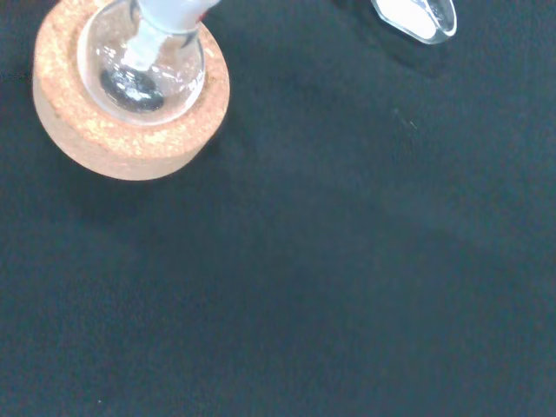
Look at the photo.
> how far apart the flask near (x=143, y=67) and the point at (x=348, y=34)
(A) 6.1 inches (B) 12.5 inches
A
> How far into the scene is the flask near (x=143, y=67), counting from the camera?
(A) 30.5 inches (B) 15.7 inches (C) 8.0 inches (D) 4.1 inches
C
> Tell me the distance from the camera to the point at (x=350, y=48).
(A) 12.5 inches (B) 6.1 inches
A
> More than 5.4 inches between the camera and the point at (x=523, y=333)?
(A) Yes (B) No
A
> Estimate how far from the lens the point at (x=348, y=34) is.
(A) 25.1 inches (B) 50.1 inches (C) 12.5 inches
C
